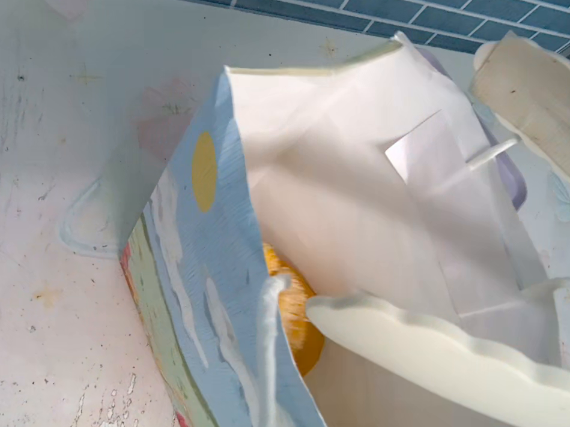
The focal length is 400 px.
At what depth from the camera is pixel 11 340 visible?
315 millimetres

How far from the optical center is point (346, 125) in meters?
0.196

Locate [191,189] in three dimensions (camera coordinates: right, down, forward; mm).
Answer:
(-34, -7, 144)

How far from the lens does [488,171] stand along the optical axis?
7.67 inches

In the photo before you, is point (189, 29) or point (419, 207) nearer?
point (419, 207)

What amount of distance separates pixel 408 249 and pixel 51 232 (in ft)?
1.021

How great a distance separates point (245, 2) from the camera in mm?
559

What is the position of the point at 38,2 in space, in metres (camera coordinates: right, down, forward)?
(-0.265, -0.209, 0.426)

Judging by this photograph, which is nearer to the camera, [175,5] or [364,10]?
[175,5]

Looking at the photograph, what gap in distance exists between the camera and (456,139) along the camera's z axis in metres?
0.191

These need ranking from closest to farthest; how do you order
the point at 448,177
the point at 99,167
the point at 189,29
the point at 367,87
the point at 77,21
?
1. the point at 367,87
2. the point at 448,177
3. the point at 99,167
4. the point at 77,21
5. the point at 189,29

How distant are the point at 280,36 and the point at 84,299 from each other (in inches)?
15.68

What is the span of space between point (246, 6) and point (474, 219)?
46.7 cm

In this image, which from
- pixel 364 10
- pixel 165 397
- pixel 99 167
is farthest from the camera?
pixel 364 10

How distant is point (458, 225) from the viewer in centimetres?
21.1

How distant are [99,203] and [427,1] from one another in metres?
0.535

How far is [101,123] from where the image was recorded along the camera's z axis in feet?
1.351

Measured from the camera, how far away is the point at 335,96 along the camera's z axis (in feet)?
0.602

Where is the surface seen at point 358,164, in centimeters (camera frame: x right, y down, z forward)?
(3.6, -2.2, 21.3)

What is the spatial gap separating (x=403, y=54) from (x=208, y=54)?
375 mm

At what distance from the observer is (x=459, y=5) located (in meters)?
0.652

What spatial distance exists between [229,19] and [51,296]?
381 millimetres

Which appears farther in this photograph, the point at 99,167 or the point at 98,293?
the point at 99,167
